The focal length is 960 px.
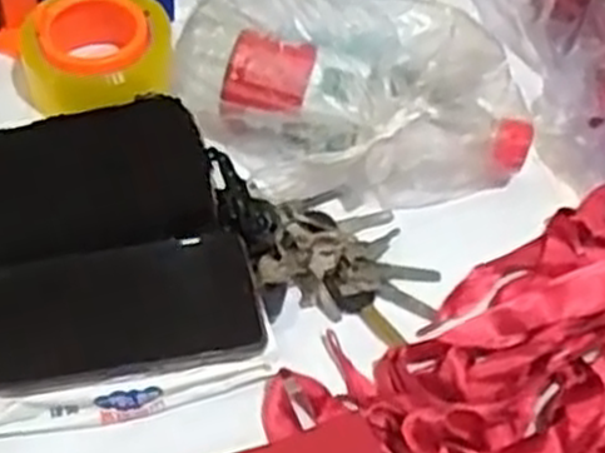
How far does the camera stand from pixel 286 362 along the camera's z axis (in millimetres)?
531

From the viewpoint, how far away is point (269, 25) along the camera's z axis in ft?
2.042

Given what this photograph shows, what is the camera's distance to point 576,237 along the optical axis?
0.606 meters

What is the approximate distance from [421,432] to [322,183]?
0.543 feet

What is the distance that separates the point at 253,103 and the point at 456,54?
126 mm

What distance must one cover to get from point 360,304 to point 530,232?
4.73 inches

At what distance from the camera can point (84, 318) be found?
1.875 feet

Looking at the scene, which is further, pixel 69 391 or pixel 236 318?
pixel 236 318

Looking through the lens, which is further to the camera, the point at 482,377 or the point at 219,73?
the point at 219,73

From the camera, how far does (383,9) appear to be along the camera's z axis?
2.038 feet

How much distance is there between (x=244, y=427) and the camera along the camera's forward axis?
518 mm

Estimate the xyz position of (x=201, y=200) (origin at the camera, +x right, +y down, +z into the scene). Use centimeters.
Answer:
(-6.0, -1.5, 56.6)

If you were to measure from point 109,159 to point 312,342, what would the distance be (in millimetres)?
166

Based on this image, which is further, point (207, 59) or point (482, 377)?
point (207, 59)

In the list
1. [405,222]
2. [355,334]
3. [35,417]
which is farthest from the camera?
[405,222]

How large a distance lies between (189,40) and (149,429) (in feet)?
0.801

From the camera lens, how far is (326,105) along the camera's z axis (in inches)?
23.35

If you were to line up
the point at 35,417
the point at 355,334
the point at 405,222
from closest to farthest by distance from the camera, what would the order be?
the point at 35,417 → the point at 355,334 → the point at 405,222

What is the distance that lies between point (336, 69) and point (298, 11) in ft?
0.167

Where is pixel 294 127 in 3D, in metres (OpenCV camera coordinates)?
(-0.005, -0.062, 0.601)

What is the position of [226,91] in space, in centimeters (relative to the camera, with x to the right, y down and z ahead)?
(-4.8, -8.5, 60.4)

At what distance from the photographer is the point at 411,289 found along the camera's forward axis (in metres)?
0.588

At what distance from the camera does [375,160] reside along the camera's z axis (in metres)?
0.580
